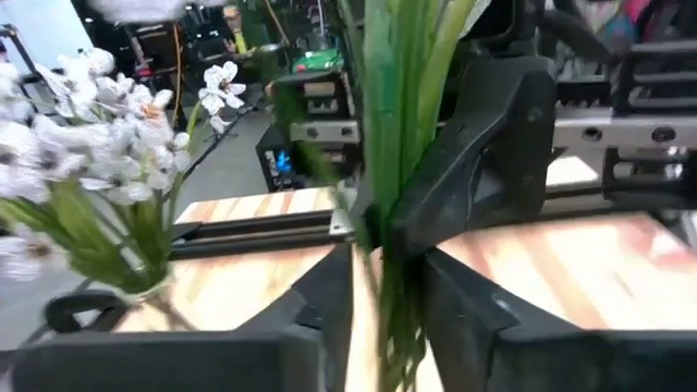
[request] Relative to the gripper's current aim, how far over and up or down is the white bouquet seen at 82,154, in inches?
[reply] left by 6.0 and up by 0.6
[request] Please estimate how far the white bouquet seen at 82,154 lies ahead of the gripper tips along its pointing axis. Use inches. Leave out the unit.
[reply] 3.4
